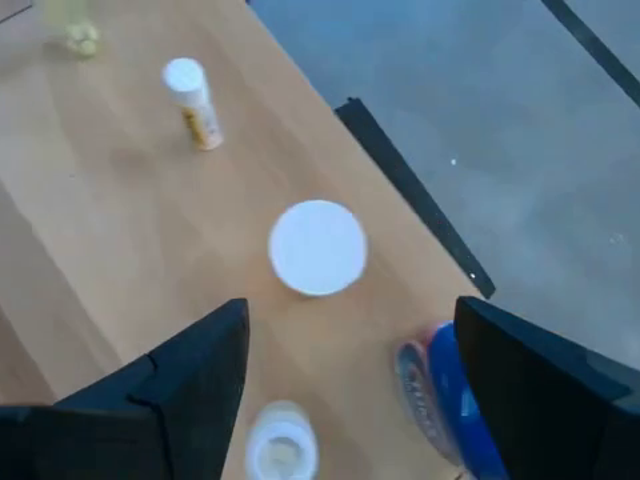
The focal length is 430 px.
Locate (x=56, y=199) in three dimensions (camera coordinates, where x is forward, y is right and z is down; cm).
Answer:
(25.8, -16.0, -2.5)

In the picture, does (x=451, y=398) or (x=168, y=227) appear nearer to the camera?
(x=451, y=398)

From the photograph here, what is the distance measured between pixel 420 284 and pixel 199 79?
0.564ft

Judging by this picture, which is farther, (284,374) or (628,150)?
(628,150)

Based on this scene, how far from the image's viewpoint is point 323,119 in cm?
28.6

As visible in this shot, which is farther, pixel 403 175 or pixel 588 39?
pixel 588 39

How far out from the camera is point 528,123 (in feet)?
4.614

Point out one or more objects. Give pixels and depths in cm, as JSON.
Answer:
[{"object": "blue bottle", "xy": [442, 391], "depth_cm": 18.1}, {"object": "white-capped orange bottle", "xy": [316, 247], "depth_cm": 20.3}]

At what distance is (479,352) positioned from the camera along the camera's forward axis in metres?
0.093

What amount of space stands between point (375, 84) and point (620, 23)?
37.44 inches

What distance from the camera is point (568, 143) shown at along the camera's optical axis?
1.408 metres

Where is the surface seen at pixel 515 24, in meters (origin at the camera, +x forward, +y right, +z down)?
(1.483, 0.672, -0.742)

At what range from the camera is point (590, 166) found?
140.0cm

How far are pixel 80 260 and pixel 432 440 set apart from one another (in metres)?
0.218

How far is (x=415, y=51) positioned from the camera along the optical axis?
1421mm

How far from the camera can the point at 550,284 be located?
1300mm

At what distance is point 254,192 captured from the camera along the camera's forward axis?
270 mm

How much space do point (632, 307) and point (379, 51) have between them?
1126 millimetres
